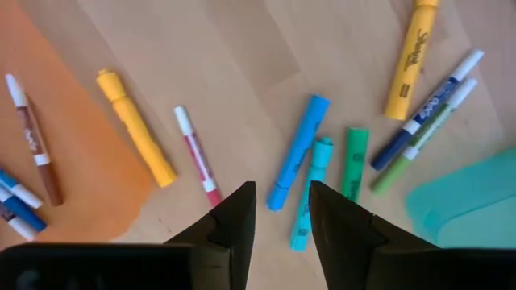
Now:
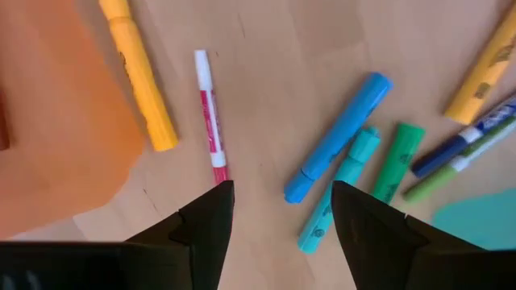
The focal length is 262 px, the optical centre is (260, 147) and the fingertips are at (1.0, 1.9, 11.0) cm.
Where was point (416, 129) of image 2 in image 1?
[361, 131]
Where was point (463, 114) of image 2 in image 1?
[398, 112]
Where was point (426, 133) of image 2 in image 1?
[370, 133]
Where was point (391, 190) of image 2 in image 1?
[355, 186]
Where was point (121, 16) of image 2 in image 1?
[119, 97]
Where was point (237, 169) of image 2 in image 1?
[225, 190]
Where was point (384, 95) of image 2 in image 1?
[325, 110]
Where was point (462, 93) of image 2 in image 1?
[392, 95]
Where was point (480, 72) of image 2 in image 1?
[399, 76]
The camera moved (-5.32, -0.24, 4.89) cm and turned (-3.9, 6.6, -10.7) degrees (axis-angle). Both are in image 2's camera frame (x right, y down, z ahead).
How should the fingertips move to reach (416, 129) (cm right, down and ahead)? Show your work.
Same point in image 1: (361, 131)
Lens distortion: small
Corrected for the turn = (361, 131) rotated by (3.9, -6.6, 10.7) degrees = (331, 130)
Parallax in x = 331 - 416 = -85 px
Pixels from centre = 331 - 260 = 71 px
Depth = (focal length * move right - pixels from centre * move ahead) / parallax = (262 * (-5.32) - 71 * 4.89) / (-85) = (-1393.84 - 347.19) / (-85) = -1741.03 / (-85) = 20.5 cm
Right of the camera ≈ 12.4 cm
Down from the camera ≈ -1.5 cm
From the fingertips = (right, down, depth) - fingertips = (12.4, -1.5, 20.5) - (1.0, 1.9, 11.0) = (11.4, -3.4, 9.5) cm
If I closed now, would that point be between the fingertips? no
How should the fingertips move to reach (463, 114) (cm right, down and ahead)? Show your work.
Same point in image 1: (398, 112)
Lens distortion: small
Corrected for the turn = (398, 112) rotated by (3.9, -6.6, 10.7) degrees = (368, 119)
Parallax in x = 368 - 463 = -95 px
Pixels from centre = 368 - 260 = 108 px
Depth = (focal length * move right - pixels from centre * move ahead) / parallax = (262 * (-5.32) - 108 * 4.89) / (-95) = (-1393.84 - 528.12) / (-95) = -1921.96 / (-95) = 20.2 cm
Right of the camera ≈ 15.9 cm
Down from the camera ≈ -2.6 cm
From the fingertips = (right, down, depth) - fingertips = (15.9, -2.6, 20.2) - (1.0, 1.9, 11.0) = (14.9, -4.5, 9.2) cm
If I closed now, would that point be between the fingertips? no
